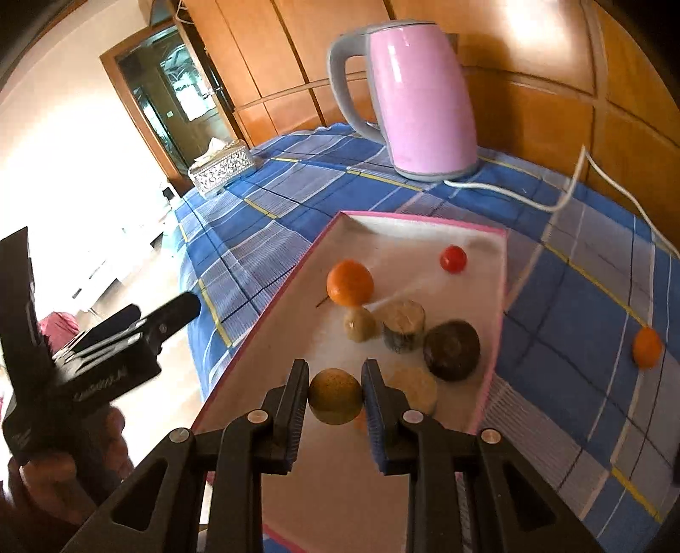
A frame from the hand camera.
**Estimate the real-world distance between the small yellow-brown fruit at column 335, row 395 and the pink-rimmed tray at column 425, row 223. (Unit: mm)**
Best guess: 205mm.

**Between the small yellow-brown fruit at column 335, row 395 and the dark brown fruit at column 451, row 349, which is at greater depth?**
That would be the dark brown fruit.

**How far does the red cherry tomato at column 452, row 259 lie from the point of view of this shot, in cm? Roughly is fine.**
Approximately 22cm.

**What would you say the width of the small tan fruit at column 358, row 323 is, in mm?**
25mm

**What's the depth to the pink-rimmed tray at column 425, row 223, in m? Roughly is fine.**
Depth: 0.25m.

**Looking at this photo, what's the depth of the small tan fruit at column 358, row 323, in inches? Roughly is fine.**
Approximately 8in.

